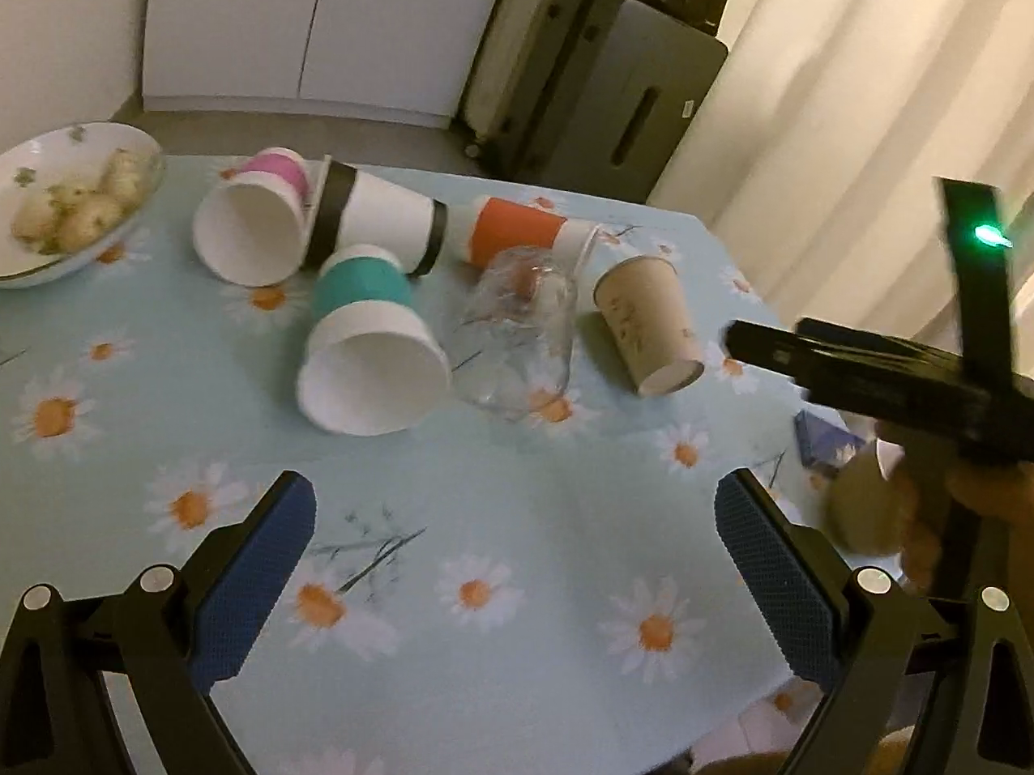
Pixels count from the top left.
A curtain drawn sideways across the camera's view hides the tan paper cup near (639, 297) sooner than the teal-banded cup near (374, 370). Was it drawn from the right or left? right
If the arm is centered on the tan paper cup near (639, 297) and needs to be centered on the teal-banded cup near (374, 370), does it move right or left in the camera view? left
